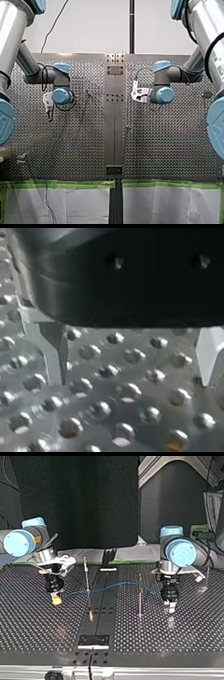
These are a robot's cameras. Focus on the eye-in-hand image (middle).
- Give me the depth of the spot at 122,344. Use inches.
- 7.0 in
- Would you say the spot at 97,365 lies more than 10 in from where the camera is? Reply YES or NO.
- NO
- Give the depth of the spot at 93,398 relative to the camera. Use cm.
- 15.9 cm
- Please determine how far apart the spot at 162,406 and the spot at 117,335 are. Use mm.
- 43 mm
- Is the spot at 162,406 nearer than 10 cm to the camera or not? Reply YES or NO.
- NO
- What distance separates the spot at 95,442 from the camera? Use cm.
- 14.5 cm
